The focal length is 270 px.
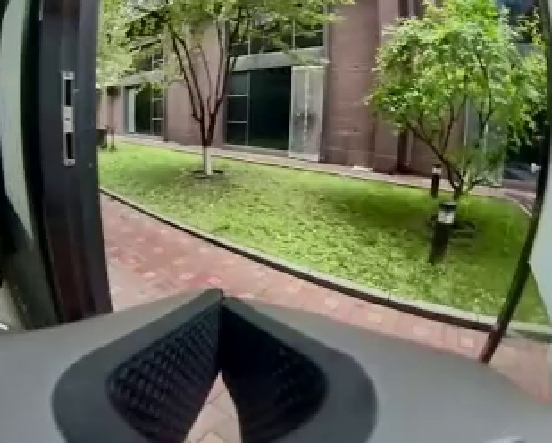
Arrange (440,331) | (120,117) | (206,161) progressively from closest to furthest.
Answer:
(440,331)
(206,161)
(120,117)

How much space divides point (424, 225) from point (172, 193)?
325.2cm

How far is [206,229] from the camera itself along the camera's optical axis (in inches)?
106.26

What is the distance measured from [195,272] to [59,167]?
5.736ft

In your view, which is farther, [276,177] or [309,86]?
[309,86]

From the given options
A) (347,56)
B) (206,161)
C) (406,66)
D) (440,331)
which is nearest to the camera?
(440,331)

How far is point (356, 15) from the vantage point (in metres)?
5.223

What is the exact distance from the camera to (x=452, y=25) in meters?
1.926

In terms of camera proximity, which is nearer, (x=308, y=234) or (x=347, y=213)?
(x=308, y=234)

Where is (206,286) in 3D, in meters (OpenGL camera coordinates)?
(-0.473, -0.469, -1.873)

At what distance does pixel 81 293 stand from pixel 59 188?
0.216m

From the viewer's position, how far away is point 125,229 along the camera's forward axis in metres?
2.499

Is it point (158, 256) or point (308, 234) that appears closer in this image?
point (158, 256)

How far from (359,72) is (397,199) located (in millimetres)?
3520

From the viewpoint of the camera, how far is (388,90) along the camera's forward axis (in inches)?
110.80

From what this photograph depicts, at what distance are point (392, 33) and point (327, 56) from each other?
12.305ft

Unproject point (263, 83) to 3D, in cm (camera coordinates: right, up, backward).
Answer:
(-25.6, 393.9, -703.3)

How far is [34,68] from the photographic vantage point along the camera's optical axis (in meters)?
0.263

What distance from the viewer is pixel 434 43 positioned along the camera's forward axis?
216.2cm

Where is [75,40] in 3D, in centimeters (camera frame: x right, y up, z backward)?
(-30.6, 27.0, -27.7)

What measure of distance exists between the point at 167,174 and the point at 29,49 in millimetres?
4668

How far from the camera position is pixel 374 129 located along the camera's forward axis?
19.645 feet

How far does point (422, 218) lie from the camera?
3300 millimetres
